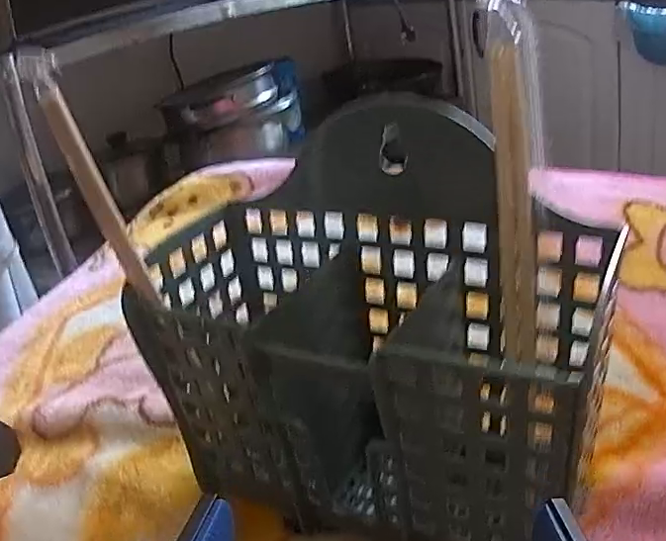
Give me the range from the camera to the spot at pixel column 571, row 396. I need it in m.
About 0.146 meters
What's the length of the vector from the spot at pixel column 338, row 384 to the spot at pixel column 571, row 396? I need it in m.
About 0.075 meters
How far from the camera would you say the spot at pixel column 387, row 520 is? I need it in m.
About 0.219 meters
